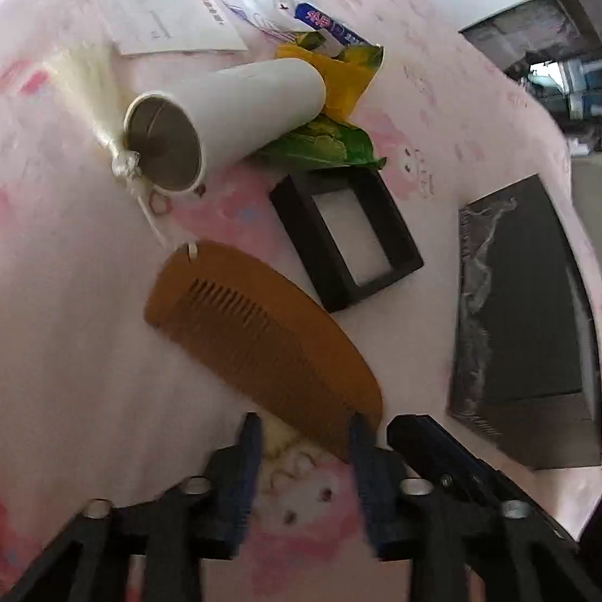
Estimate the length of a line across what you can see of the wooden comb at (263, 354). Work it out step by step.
Real size ≈ 4.7 cm
Edge pixels: (238, 389), (308, 296)
Apparent size = √((308 − 238)² + (389 − 296)²) = 116 px
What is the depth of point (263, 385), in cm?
13.1
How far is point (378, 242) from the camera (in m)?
0.195
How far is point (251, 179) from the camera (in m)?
0.146
